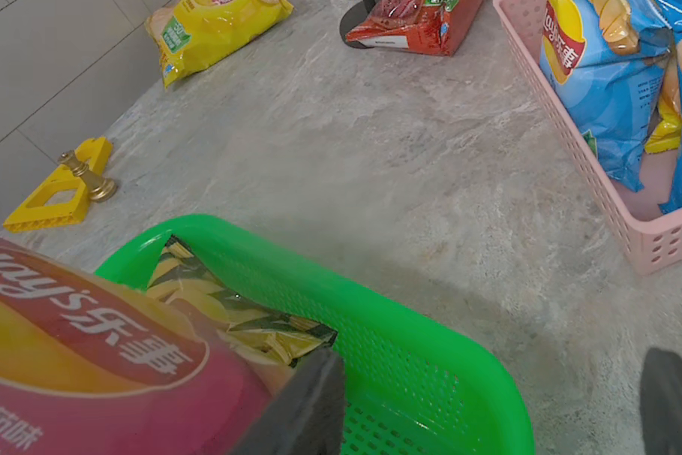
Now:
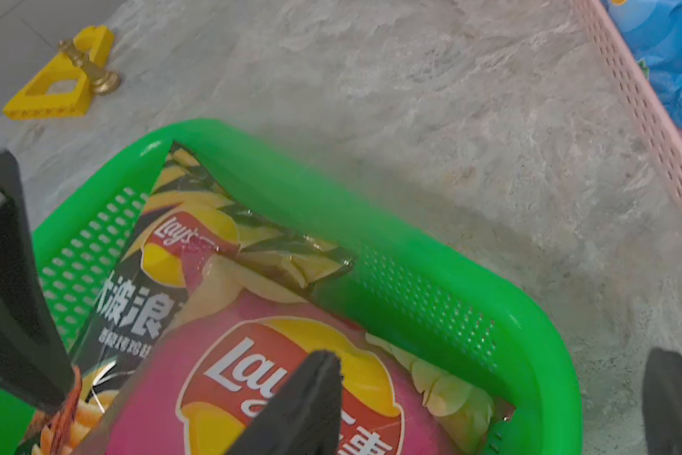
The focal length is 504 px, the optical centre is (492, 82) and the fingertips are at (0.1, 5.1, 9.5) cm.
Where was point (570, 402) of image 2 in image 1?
[527, 445]
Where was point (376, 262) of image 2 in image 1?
[354, 334]
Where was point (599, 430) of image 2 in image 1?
out of view
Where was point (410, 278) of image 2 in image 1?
[384, 346]
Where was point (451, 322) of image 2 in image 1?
[422, 385]
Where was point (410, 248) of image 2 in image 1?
[386, 318]
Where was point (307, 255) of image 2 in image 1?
[290, 333]
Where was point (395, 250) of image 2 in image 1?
[371, 320]
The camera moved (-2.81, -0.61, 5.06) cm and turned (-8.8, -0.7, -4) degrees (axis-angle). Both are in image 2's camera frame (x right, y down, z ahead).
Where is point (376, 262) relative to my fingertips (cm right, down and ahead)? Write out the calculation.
Match in image 1: (354, 334)
Lens distortion: small, but non-square pixels can throw off triangulation
Depth by eye ≈ 32.2 cm
Right of the camera ≈ -7.4 cm
Down from the camera ≈ 10.6 cm
From the fingertips = (right, down, depth) − fingertips = (-7.4, 10.6, 32.2) − (0.1, 5.1, 9.5) = (-7.5, 5.5, 22.7) cm
Would closing now pinch that exact spot? no
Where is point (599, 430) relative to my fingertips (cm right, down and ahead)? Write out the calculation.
Match in image 1: out of view, so can't triangulate
Depth by eye ≈ 30.8 cm
Right of the camera ≈ 6.6 cm
Down from the camera ≈ 19.8 cm
From the fingertips = (right, down, depth) − fingertips = (6.6, 19.8, 30.8) − (0.1, 5.1, 9.5) = (6.5, 14.7, 21.3) cm
Would closing now pinch that exact spot? no
